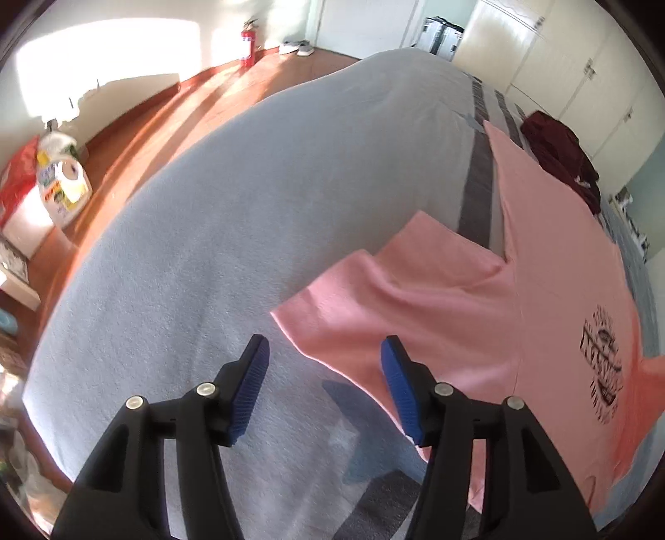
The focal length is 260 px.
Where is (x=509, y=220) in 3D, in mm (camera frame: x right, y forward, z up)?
(220, 245, 62)

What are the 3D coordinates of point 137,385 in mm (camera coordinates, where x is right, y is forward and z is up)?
(-120, 118, -73)

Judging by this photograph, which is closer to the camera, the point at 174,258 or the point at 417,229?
the point at 174,258

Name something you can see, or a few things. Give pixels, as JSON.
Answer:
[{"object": "red fire extinguisher", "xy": [247, 41]}]

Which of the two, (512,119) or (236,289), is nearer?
(236,289)

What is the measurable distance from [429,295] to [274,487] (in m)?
0.16

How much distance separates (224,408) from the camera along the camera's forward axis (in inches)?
2.67

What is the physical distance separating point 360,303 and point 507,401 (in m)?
0.11

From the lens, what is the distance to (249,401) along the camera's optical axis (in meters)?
0.08

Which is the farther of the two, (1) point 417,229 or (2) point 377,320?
(1) point 417,229

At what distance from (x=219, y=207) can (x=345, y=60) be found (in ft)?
7.52

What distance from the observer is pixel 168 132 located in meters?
0.91

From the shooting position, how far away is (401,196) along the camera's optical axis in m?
0.23

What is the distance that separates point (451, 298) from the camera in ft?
0.58

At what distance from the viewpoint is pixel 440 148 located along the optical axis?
0.949 ft

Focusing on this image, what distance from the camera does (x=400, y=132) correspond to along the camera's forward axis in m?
0.29

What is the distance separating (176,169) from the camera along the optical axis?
19.7 centimetres

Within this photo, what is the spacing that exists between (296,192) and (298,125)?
0.361 feet
